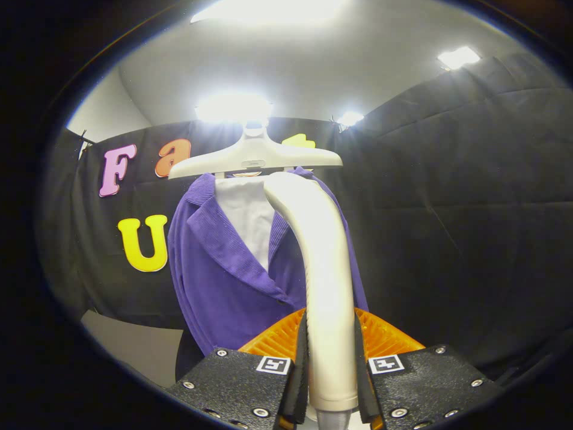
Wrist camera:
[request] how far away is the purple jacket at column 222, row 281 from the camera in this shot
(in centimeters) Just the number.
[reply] 31.5
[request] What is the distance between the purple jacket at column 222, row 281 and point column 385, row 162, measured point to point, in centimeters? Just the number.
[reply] 84.2
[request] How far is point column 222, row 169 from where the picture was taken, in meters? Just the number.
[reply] 0.371
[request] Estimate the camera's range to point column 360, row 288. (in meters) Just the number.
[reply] 0.350
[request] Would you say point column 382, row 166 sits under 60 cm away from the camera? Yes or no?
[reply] No.
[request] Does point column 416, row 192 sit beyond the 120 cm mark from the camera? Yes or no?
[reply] No.
